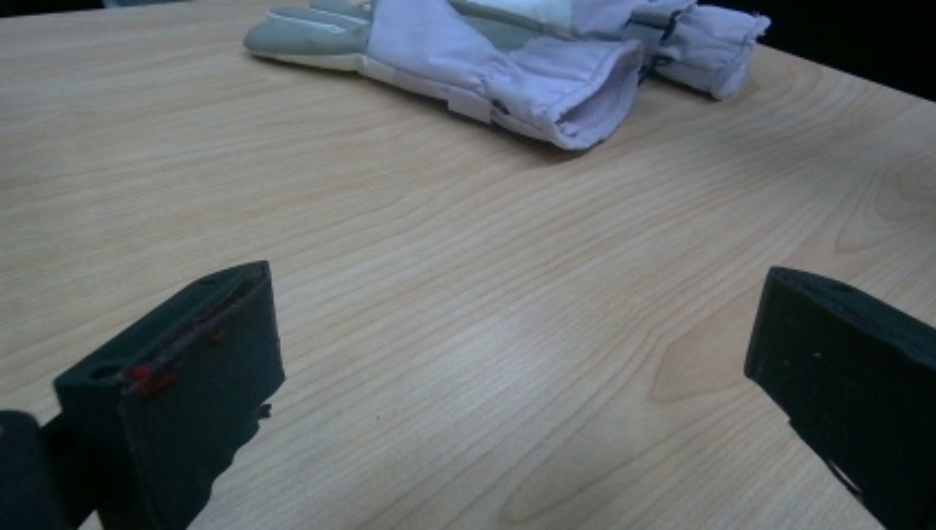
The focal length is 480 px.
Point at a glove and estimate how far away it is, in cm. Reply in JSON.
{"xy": [528, 82], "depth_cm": 24.1}
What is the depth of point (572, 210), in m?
0.21
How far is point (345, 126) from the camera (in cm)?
25.8
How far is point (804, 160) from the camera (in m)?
0.26
